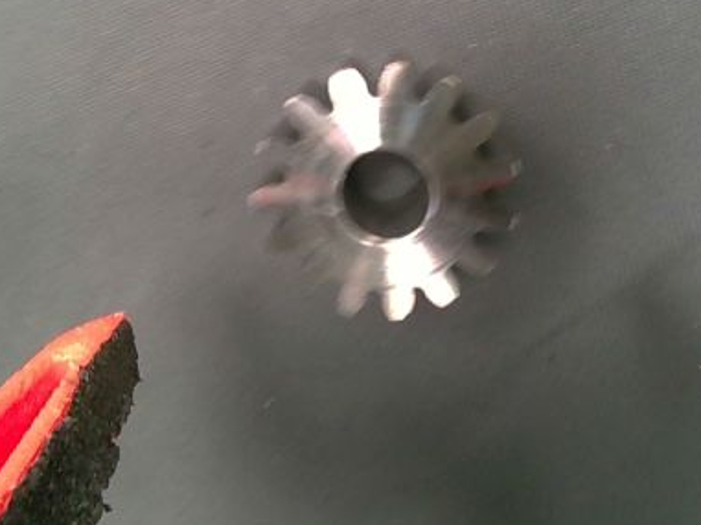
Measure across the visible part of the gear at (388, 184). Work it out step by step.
Physical size ≈ 4.2 cm
Opposite edges: (300, 96), (479, 275)
Size in the image = sqrt((479 - 300)^2 + (275 - 96)^2) = 253 px
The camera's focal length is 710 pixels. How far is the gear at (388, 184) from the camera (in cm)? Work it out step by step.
Depth = focal length * physical size / size in the image = 710 * 4.2 / 253 = 11.8 cm
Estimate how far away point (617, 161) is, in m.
0.133
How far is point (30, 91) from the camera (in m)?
0.132
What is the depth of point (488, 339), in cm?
14.1
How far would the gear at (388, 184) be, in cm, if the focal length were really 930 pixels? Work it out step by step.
Depth = focal length * physical size / size in the image = 930 * 4.2 / 253 = 15.4 cm
